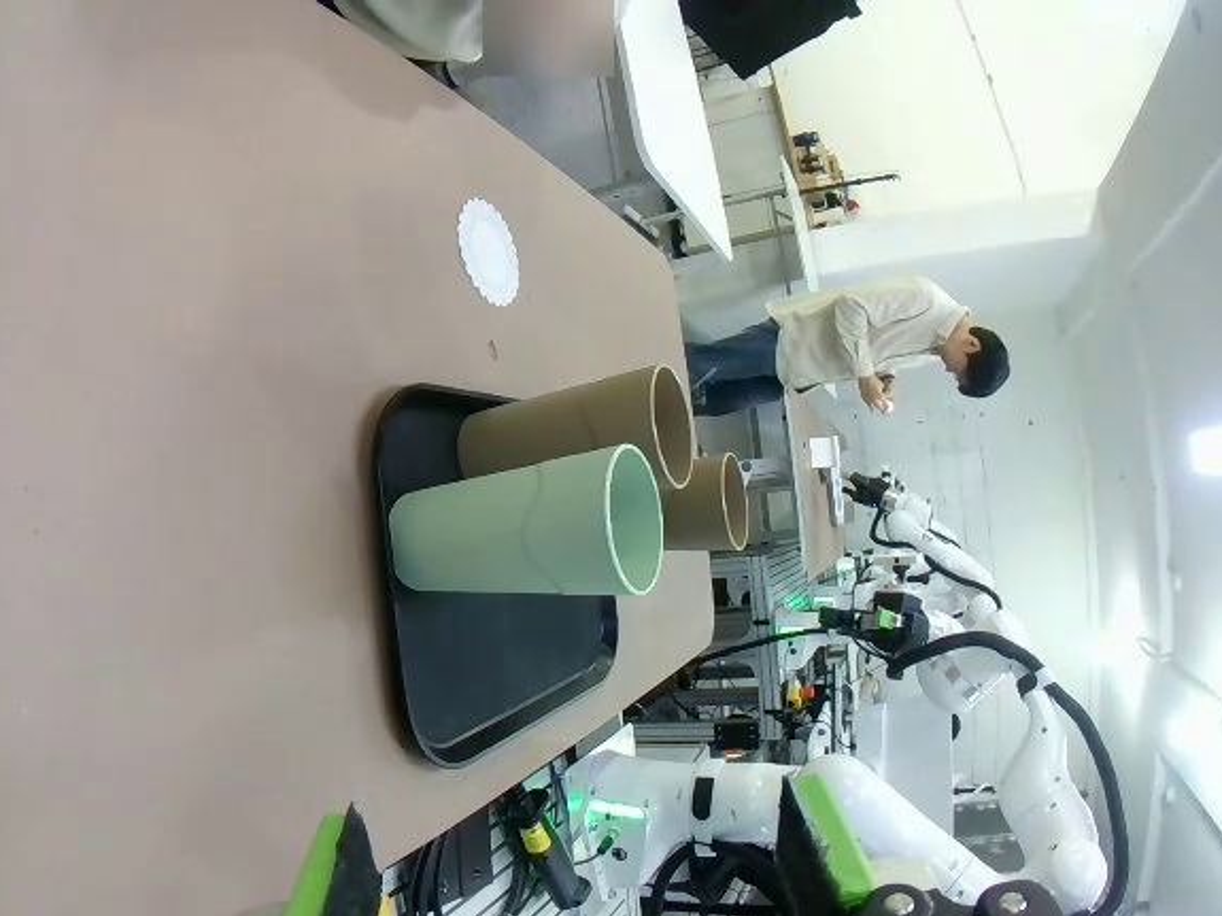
the pale mint green tumbler longest visible dimension	7 inches.
depth of the tray	23 inches.
the pale mint green tumbler est. width	3 inches.
sensor-to-tan cup at pixel (x=636, y=409) distance	19 inches.
